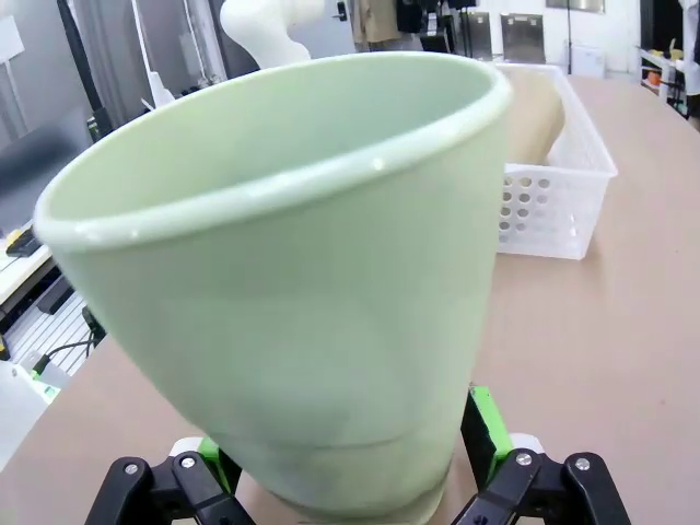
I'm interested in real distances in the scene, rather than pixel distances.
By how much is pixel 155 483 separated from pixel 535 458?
10.1 cm

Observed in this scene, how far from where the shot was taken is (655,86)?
6.406ft

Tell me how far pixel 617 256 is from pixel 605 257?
1.1 centimetres

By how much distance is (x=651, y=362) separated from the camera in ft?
0.56

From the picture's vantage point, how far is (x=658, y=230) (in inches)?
10.09

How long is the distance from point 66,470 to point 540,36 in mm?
4040

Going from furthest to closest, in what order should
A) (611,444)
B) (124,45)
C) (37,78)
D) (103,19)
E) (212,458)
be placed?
1. (124,45)
2. (103,19)
3. (37,78)
4. (611,444)
5. (212,458)

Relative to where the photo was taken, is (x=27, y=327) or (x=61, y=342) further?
(x=27, y=327)

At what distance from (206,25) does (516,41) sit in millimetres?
2970

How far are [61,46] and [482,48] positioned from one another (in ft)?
11.29

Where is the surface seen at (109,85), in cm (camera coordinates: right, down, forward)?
(-173.5, -136.8, 224.2)

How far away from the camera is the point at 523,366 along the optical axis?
192 mm

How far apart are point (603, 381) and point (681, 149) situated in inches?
16.80

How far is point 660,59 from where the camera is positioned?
1790 millimetres

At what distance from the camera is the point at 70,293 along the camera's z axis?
599 millimetres

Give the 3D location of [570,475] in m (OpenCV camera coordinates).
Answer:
(0.055, 0.050, 0.080)

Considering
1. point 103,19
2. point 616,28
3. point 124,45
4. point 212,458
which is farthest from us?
point 616,28

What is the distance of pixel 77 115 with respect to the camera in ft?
2.79

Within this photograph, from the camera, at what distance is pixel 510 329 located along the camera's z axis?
8.41 inches

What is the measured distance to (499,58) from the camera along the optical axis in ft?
10.37

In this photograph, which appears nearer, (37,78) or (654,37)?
(37,78)

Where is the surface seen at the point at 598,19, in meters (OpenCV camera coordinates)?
(2.238, -2.329, 2.533)

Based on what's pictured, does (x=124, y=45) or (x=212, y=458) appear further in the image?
(x=124, y=45)
